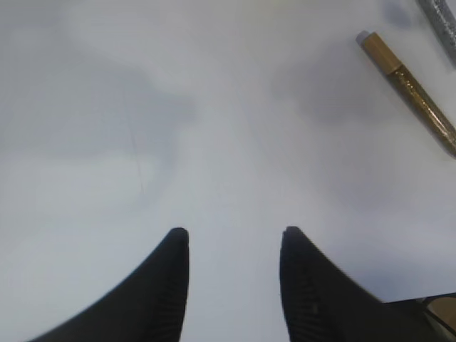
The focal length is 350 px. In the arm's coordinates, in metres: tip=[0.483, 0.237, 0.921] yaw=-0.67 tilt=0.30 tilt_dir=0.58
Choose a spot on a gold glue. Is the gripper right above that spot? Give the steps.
Gold glue: at (410, 93)
Spot straight below the gripper: (213, 185)
Error right in the picture ≈ 0.144 m
Error up in the picture ≈ 0.068 m
Picture right, in the arm's axes = (cos(yaw), sin(yaw)) = (cos(-0.67), sin(-0.67)) = (0.784, -0.621)
Picture up, in the arm's axes = (-sin(yaw), cos(yaw)) = (0.621, 0.784)
Move = error right × picture right + error up × picture up = 0.144 × (0.784, -0.621) + 0.068 × (0.621, 0.784) = (0.155, -0.036) m
Target = tip + move = (0.483, 0.237) + (0.155, -0.036) = (0.638, 0.201) m
Distance to move = √(0.155² + (-0.036)²) = 0.159 m
Lined up (within 0.02 m)? 0.159 ≥ 0.02, so no
